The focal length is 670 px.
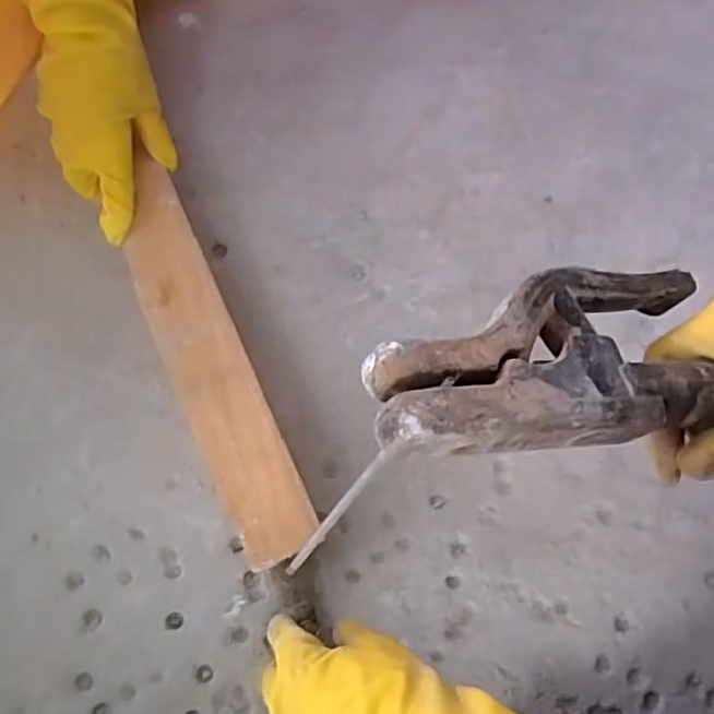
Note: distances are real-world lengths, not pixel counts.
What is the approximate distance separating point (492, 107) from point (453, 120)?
40 millimetres

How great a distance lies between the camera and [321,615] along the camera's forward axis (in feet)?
1.74

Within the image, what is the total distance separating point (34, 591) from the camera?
1.695 ft

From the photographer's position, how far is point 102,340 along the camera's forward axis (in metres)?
0.55

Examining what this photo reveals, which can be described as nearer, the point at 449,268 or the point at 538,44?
the point at 449,268

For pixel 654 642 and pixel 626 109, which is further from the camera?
pixel 626 109

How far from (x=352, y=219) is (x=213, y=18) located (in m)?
0.24

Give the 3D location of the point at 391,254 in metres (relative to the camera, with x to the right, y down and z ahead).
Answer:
(0.031, -0.093, 0.607)

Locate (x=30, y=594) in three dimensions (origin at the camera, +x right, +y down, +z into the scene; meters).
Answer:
(-0.253, 0.184, 0.516)

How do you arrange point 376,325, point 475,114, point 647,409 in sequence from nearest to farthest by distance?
point 647,409 → point 376,325 → point 475,114

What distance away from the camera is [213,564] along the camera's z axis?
53.8cm

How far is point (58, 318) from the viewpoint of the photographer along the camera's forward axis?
1.833 ft

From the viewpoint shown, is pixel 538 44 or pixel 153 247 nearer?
pixel 153 247

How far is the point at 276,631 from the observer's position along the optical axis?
48.2 cm

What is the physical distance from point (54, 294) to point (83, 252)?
0.04 meters

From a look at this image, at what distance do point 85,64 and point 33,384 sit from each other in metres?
0.25

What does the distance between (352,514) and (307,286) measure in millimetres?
201

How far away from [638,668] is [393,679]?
25.8 cm

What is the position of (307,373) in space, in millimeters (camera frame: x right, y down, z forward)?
(-43, 15, 574)

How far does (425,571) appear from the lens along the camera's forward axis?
0.56 metres

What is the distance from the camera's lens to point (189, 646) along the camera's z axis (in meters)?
0.52

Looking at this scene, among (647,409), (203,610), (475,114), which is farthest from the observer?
(475,114)

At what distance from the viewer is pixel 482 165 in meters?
0.64
